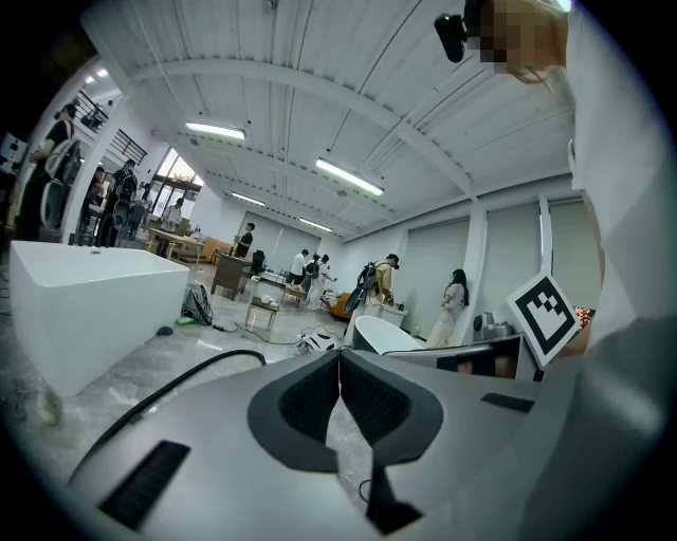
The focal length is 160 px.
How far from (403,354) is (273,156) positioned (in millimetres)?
3793

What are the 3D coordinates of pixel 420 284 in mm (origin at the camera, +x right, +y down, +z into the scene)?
(1559, 241, 2770)

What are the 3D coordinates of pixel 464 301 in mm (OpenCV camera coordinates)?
(1658, 387, 1727)

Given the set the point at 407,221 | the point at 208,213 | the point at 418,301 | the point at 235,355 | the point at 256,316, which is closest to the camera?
the point at 235,355

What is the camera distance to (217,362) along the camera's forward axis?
1.023m

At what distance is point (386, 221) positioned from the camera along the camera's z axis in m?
4.022

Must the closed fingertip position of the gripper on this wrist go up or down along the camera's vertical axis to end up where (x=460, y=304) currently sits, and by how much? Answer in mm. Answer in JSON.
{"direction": "down", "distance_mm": 374}

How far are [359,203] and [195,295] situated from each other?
10.946ft

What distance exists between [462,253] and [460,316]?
3.335 ft

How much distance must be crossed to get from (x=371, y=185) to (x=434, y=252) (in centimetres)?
164.5

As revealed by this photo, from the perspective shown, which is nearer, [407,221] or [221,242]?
[407,221]

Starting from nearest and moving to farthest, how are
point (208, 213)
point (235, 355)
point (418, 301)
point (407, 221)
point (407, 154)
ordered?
point (235, 355) < point (407, 154) < point (418, 301) < point (407, 221) < point (208, 213)

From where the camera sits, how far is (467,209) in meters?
2.031

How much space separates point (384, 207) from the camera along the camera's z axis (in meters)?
3.530

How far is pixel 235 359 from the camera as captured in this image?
46.31 inches

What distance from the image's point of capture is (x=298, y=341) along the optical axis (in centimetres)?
204.5

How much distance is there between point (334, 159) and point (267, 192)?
122.91 inches

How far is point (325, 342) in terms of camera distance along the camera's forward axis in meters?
1.765

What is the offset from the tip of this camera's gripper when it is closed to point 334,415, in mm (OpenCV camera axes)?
(-23, 1069, 882)

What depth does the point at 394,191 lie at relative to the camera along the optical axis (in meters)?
2.841

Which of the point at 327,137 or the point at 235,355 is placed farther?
the point at 327,137

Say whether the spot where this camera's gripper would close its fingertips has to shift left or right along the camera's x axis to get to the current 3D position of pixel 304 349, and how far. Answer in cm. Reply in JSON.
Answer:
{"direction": "left", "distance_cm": 39.4}

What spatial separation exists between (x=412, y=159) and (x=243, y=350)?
10.406 feet

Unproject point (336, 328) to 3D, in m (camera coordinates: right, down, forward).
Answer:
(0.003, 1.169, 3.201)

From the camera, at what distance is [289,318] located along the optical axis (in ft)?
9.382

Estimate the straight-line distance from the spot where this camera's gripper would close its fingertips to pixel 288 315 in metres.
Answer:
3.170

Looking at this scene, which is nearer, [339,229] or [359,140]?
[359,140]
